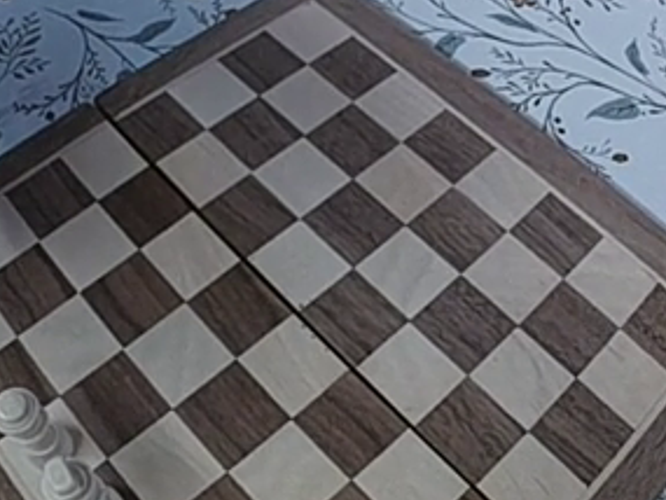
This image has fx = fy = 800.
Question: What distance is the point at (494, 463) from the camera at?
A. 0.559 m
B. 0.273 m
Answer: B.

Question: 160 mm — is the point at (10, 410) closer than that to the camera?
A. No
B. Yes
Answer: A.

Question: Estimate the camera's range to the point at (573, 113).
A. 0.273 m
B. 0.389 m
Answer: B.

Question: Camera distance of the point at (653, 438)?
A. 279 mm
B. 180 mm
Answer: A.

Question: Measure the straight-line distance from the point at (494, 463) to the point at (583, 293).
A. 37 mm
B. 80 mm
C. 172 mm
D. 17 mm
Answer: B.

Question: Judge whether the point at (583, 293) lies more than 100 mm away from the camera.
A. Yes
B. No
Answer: A.

